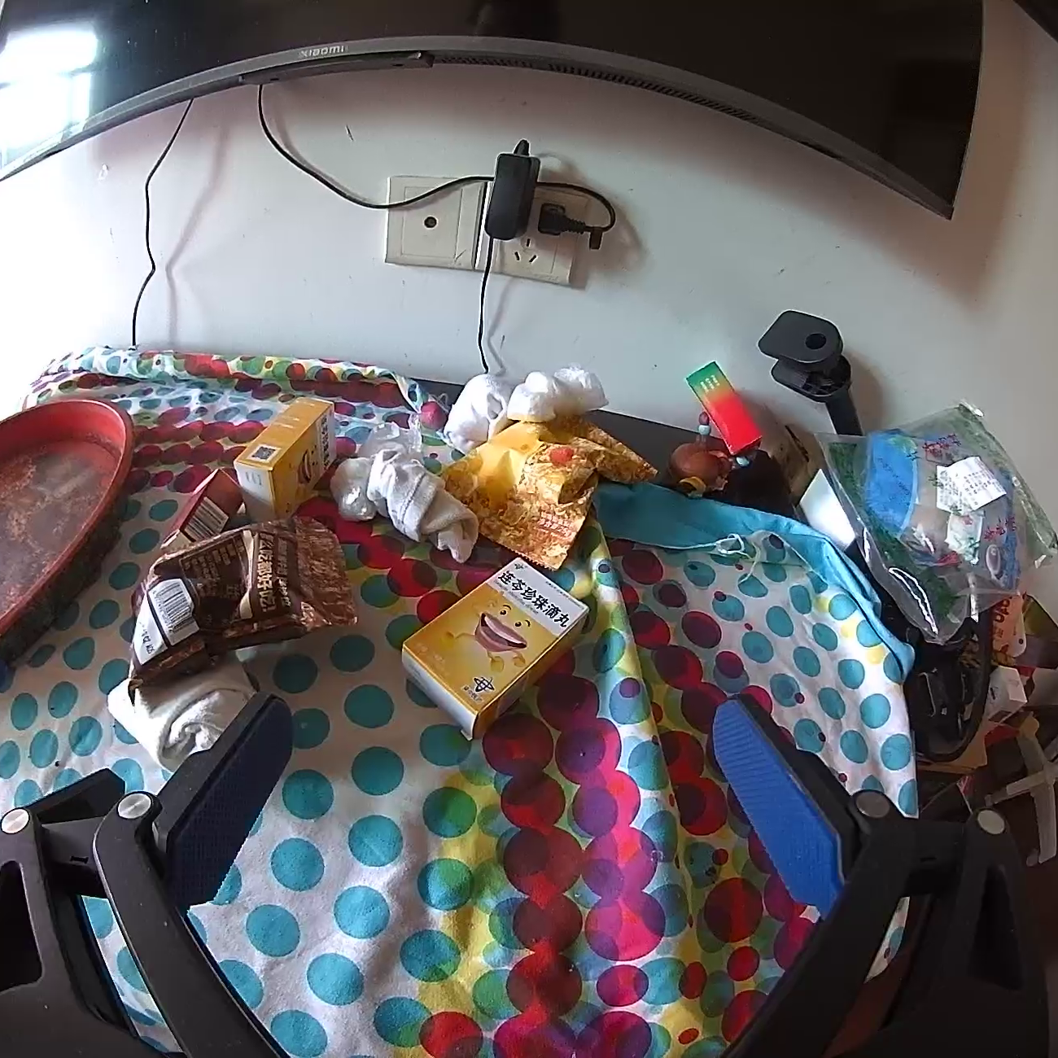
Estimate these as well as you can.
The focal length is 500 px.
- Is the 8 centimetres finger gap too small to fit the yellow box seen at (489, 644)? Yes or no?
- no
- Express, in the camera's frame, the shift needed to bring the yellow box seen at (489, 644) to the location of the spotted cloth seen at (561, 883): left/right, up/down, forward/back. (in centimetres)
- right 3.3 centimetres, then down 10.2 centimetres, then back 5.2 centimetres
